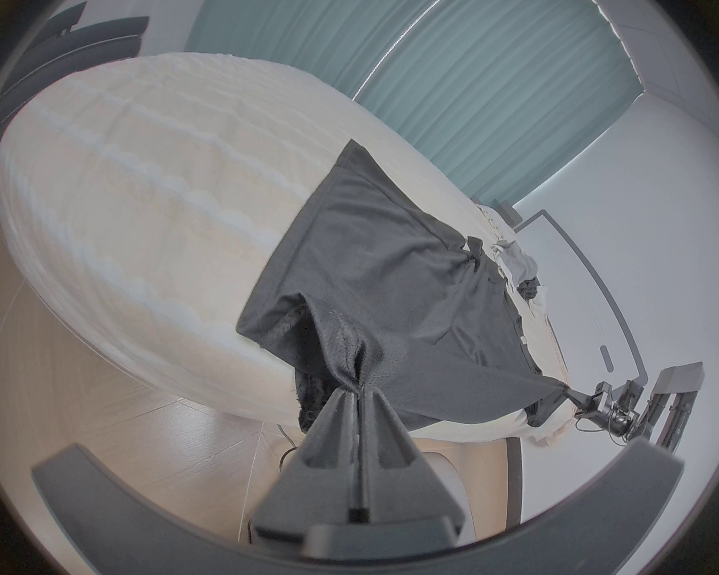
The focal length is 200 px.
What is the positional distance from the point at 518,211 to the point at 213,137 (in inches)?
90.97

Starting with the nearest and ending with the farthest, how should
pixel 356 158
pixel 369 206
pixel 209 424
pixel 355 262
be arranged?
pixel 355 262
pixel 369 206
pixel 356 158
pixel 209 424

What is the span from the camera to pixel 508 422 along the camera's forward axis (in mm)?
291

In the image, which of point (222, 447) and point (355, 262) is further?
point (222, 447)

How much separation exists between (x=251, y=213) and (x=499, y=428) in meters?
0.520

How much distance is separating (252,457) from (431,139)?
1.978 m

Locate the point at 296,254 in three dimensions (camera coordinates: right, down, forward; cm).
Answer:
(-4.9, -2.5, 15.3)

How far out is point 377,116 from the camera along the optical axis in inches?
47.90

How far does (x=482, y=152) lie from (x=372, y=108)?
3.121 ft

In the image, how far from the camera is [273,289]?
0.411 feet

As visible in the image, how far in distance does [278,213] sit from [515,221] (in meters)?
2.073

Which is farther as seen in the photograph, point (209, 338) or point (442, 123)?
point (442, 123)

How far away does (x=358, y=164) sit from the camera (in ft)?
0.951

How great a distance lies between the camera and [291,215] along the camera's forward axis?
0.165 m

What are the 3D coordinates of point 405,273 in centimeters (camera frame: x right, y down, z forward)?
(5.1, -1.5, 22.1)

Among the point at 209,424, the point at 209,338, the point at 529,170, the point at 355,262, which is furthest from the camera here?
the point at 529,170

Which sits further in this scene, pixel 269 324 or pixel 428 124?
pixel 428 124

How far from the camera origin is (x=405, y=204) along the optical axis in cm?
32.5

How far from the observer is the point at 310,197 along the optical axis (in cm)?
19.0

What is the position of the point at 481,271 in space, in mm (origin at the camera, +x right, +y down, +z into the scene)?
(263, -35, 397)

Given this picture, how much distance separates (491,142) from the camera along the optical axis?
124.0 centimetres

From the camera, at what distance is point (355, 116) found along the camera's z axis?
1.977 ft

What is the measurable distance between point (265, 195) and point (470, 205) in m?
1.349
